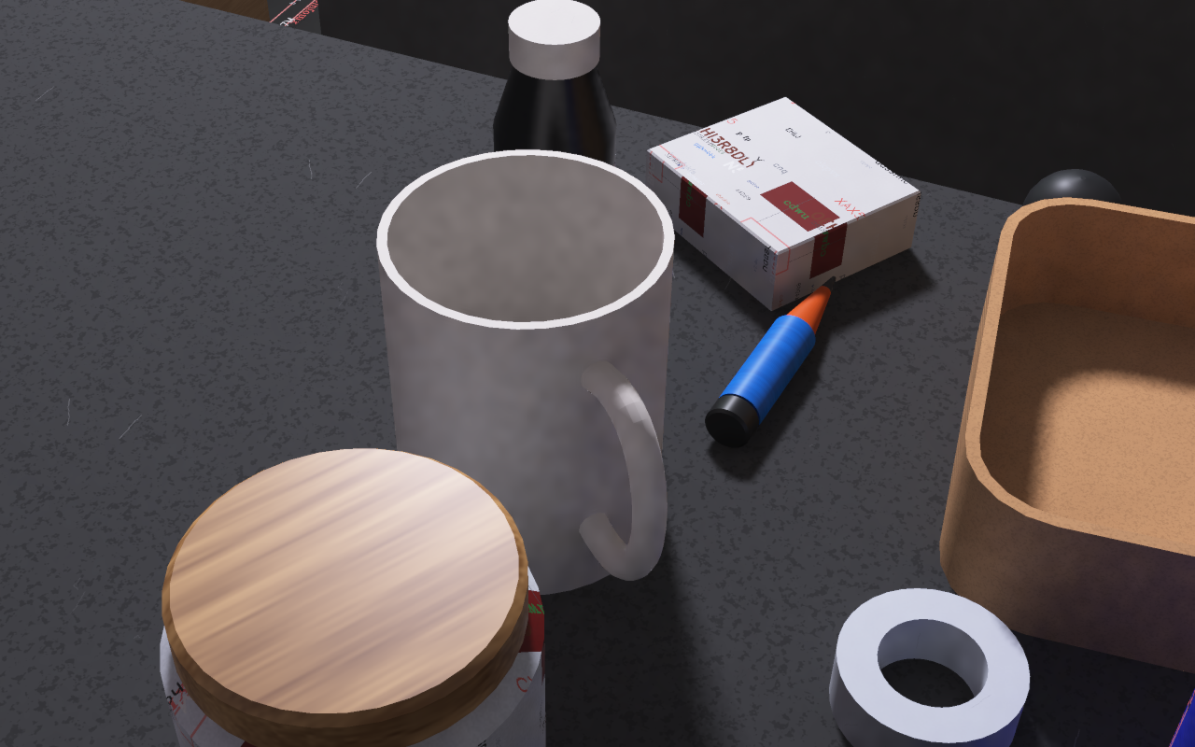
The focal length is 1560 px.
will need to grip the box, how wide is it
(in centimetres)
8.1 centimeters.
